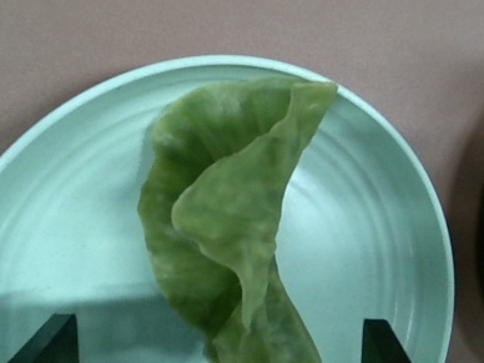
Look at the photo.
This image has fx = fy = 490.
Operator: To open up space between the gripper and the mint green plate at column 43, row 241, which way should the gripper move sideways?
Robot: Right.
Operator: Direction check: does moving the mint green plate at column 43, row 241 to the green lettuce at column 231, row 140 mean going left or right in the image?
Robot: Right.
Operator: For reaching the green lettuce at column 231, row 140, does the mint green plate at column 43, row 241 go up or down in the picture?
Robot: Up.
Operator: After a forward step of 1 cm, would the gripper's fingertips sit short of the green lettuce at column 231, row 140?
Robot: Yes.
